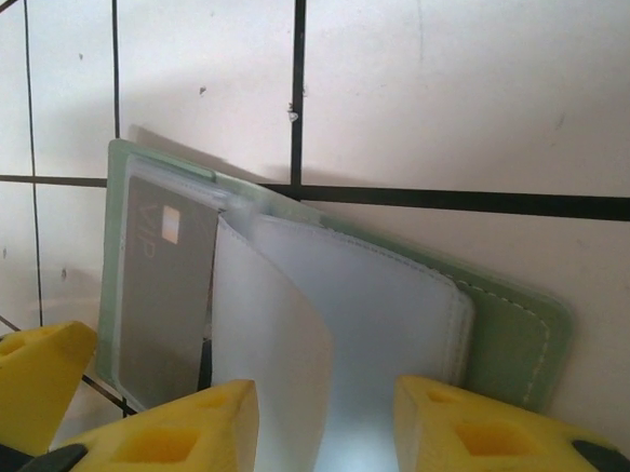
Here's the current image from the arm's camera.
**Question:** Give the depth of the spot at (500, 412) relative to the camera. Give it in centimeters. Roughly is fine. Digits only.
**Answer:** 7

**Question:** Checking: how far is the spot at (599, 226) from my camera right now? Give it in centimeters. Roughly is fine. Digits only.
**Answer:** 7

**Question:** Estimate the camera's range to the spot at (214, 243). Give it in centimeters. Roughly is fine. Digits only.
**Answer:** 12

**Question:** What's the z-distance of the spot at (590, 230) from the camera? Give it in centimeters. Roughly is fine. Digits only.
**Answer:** 7

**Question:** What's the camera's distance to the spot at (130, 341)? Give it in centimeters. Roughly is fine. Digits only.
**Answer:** 16

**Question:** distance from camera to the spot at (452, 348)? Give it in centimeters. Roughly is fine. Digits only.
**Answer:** 9

